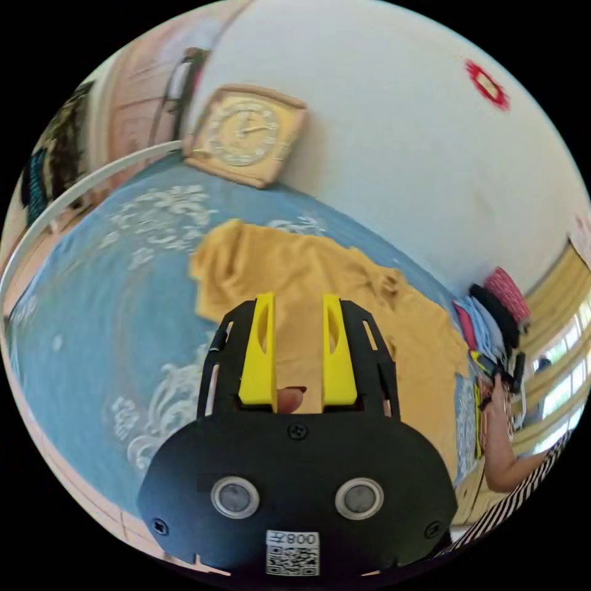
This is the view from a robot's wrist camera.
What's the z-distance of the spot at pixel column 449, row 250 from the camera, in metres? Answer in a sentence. The depth of the spot at pixel column 449, row 250 is 0.703 m.
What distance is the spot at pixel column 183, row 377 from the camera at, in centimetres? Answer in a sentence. The spot at pixel column 183, row 377 lies at roughly 19.7 cm from the camera.
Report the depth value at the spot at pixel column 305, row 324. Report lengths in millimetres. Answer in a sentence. The spot at pixel column 305, row 324 has a depth from the camera of 314 mm.
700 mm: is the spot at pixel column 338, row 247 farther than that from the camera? nope
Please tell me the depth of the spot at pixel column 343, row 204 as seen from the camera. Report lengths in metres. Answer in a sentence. The depth of the spot at pixel column 343, row 204 is 0.687 m.
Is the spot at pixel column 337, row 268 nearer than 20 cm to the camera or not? nope
